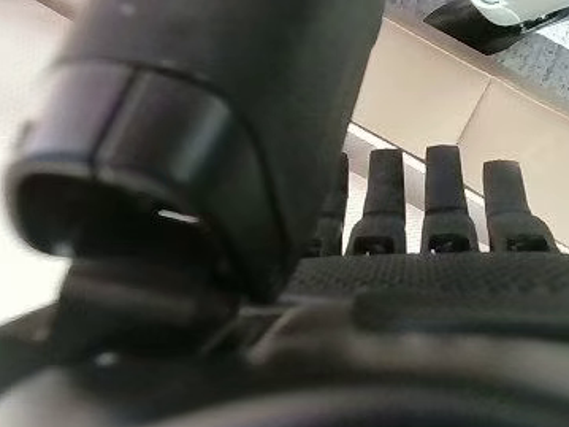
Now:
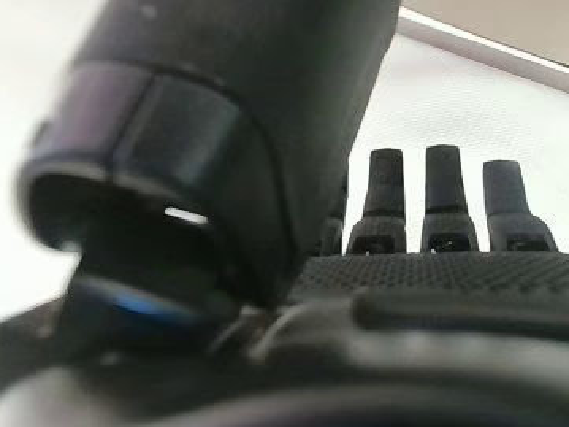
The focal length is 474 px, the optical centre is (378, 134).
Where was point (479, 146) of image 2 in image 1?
hidden
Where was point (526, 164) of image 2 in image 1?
hidden
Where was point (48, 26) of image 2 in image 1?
out of view
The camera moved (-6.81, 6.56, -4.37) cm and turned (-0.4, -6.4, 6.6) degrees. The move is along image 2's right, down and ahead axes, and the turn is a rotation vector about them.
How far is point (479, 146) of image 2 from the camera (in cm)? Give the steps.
Match in image 1: hidden, so can't triangulate
Depth by eye ~ 29.1 cm
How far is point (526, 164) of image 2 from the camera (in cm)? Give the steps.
Match in image 1: hidden, so can't triangulate
Depth by eye ~ 28.4 cm
